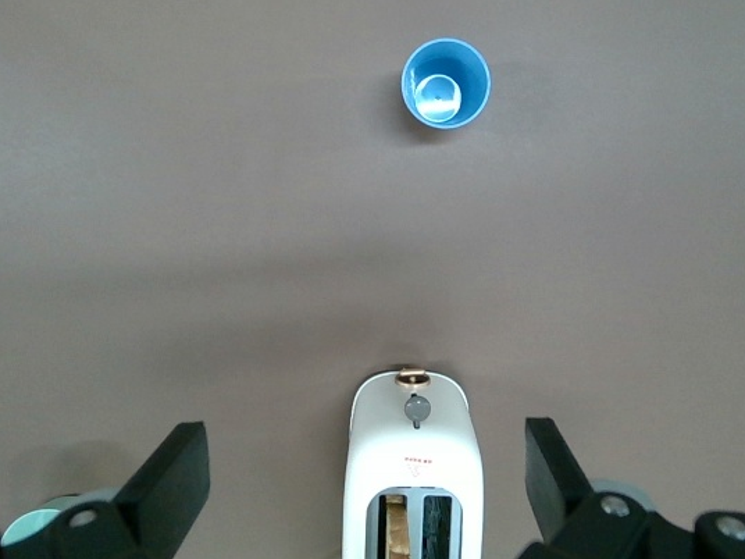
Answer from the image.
Distance from the fingertips to the toaster at (413, 483): three hundred sixty-eight millimetres.
